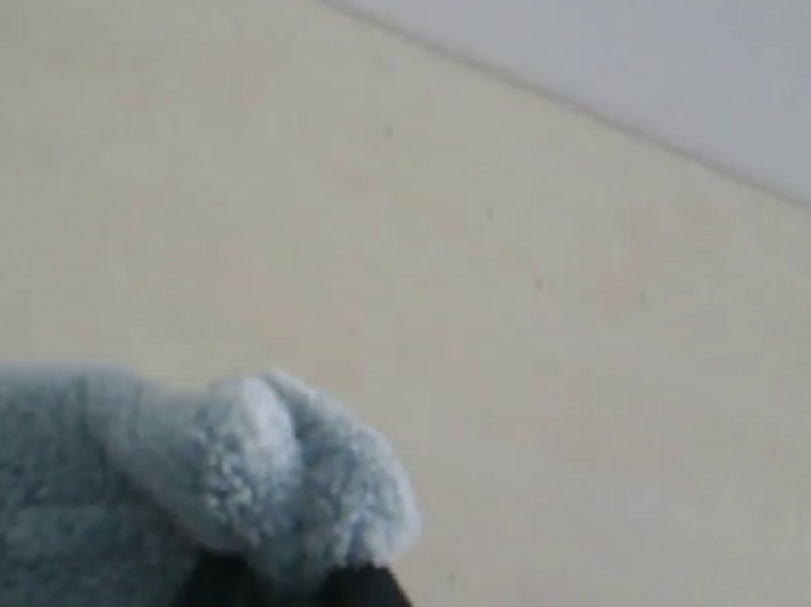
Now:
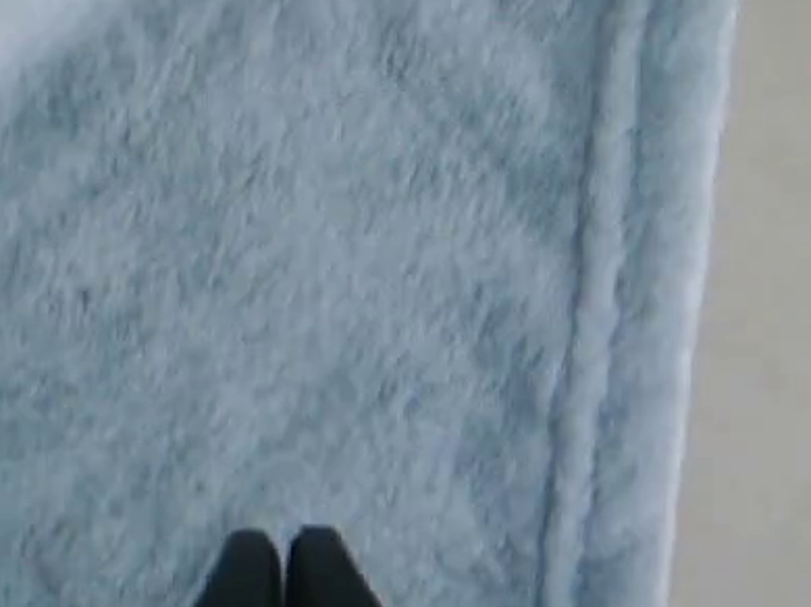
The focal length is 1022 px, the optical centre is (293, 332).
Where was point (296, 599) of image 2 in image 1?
on the gripper
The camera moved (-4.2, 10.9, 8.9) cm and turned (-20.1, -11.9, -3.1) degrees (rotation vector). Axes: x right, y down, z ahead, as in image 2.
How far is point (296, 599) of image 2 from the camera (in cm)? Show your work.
Match in image 1: it moves with the camera, so can't triangulate
Depth ≈ 9.8 cm
